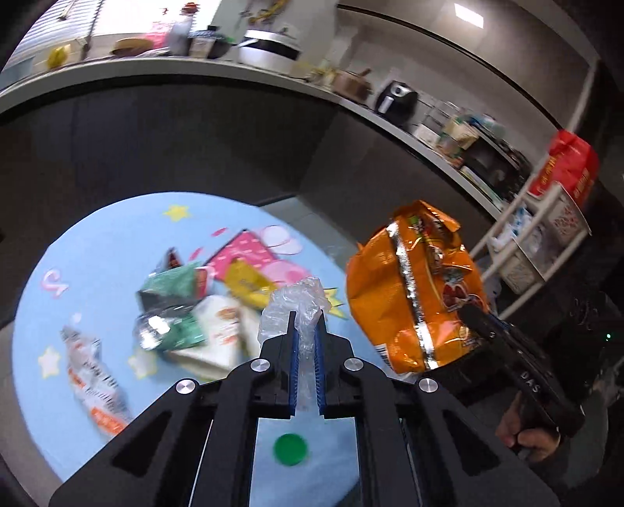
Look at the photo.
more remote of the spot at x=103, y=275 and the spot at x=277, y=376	the spot at x=103, y=275
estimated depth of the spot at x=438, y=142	114cm
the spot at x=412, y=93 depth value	113cm
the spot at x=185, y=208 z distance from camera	39cm
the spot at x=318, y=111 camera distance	115cm
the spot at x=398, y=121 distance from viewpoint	130cm
